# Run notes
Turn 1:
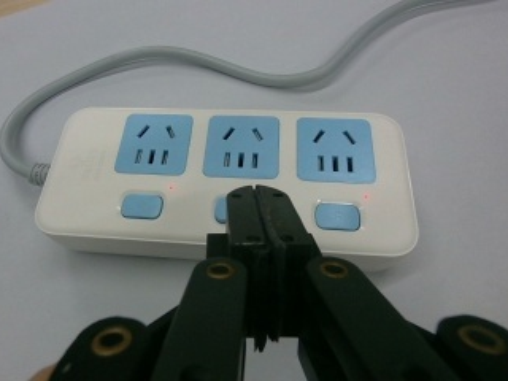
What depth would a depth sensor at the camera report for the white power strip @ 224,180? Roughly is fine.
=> 15 cm
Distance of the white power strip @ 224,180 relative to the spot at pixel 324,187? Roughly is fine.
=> 4 cm
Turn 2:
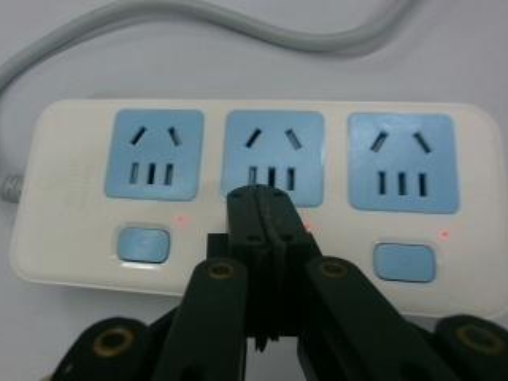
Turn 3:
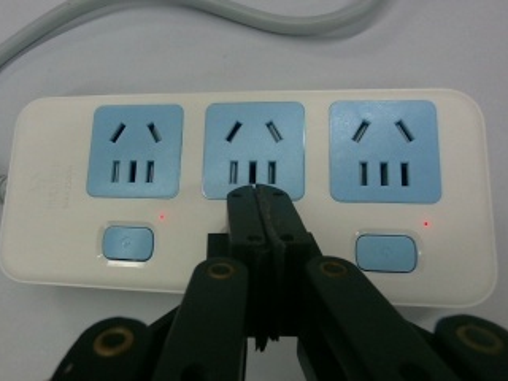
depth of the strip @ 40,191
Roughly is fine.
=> 12 cm
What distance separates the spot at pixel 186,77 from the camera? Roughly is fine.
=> 16 cm
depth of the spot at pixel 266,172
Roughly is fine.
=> 12 cm
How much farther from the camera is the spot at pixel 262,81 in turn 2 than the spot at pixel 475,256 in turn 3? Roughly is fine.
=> 5 cm
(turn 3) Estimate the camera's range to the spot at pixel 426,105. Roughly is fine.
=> 12 cm
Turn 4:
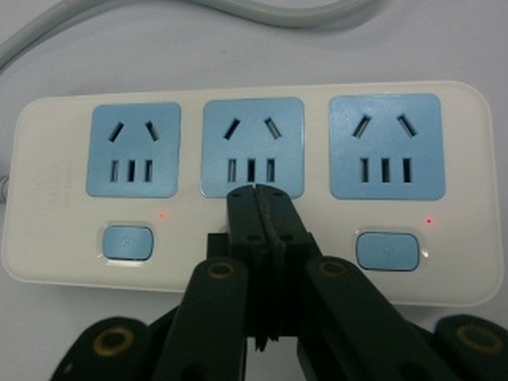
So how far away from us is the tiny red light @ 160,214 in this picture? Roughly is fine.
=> 11 cm
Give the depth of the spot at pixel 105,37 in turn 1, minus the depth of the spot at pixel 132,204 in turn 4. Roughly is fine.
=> 12 cm
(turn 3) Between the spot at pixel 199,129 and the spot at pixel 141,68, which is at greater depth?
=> The spot at pixel 141,68
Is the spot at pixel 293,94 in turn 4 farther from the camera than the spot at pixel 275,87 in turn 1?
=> Nope
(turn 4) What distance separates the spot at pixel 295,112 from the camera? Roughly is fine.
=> 12 cm
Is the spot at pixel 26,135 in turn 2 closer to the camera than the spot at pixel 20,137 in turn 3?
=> Nope
